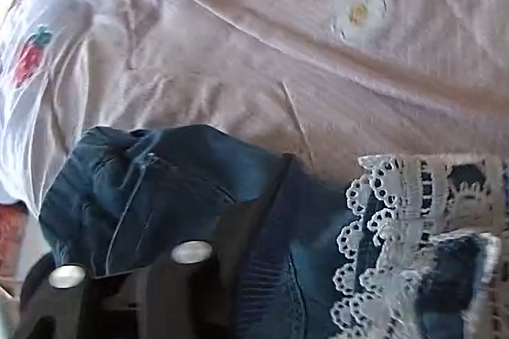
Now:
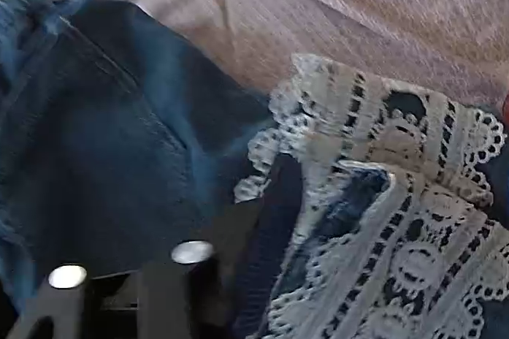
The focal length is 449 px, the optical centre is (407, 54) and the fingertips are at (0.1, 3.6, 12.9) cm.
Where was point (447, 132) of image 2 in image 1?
[505, 189]
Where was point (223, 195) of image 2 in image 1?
[324, 283]
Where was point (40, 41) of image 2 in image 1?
[132, 176]
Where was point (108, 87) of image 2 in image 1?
[204, 205]
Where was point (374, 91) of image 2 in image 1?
[439, 172]
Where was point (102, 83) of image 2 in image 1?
[198, 203]
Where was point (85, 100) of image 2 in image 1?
[186, 220]
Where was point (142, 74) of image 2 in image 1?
[232, 188]
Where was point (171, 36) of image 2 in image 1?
[250, 149]
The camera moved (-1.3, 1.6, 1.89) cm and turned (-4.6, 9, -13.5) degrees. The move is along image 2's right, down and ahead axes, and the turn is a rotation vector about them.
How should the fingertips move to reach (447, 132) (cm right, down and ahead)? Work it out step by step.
In image 1: (505, 189)
Lens distortion: too large to triangulate
Estimated depth ~ 14.9 cm
Right of the camera = (x - centre x) * depth / focal length = (447 - 407) * 14.9 / 449 = 1.3 cm
Down from the camera = (y - centre y) * depth / focal length = (132 - 54) * 14.9 / 449 = 2.6 cm
From the fingertips = (right, down, depth) - fingertips = (1.3, 2.6, 14.9) - (0.1, 3.6, 12.9) = (1.2, -1.0, 2.0) cm
If I closed now, would that point be between the fingertips? no
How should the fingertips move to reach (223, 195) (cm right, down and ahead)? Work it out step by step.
In image 1: (324, 283)
Lens distortion: too large to triangulate
Estimated depth ~ 15.6 cm
Right of the camera ~ -7.1 cm
Down from the camera ~ 5.4 cm
From the fingertips = (right, down, depth) - fingertips = (-7.1, 5.4, 15.6) - (0.1, 3.6, 12.9) = (-7.2, 1.8, 2.7) cm
If I closed now, would that point be between the fingertips? no
